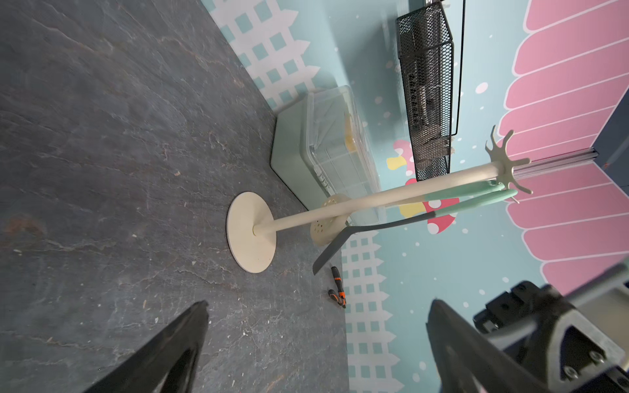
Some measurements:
estimated depth of the point at (384, 265): 89 cm.
the point at (541, 213) depth value: 76 cm.
the point at (296, 306) depth from viewpoint: 50 cm.
nearer of the point at (507, 366) and the point at (459, 316): The point at (507, 366).
